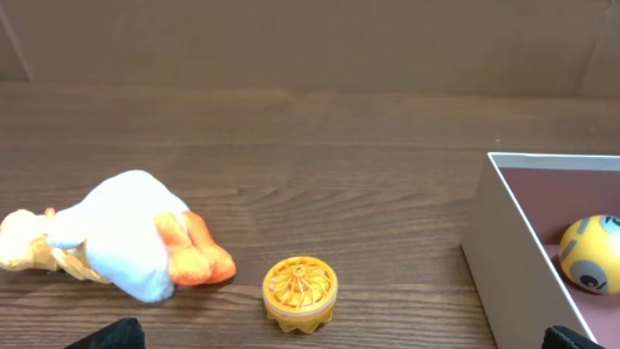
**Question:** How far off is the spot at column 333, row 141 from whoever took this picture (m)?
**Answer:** approx. 0.483 m

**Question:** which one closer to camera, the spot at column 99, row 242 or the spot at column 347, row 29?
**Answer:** the spot at column 99, row 242

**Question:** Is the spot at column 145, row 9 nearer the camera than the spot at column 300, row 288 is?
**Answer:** no

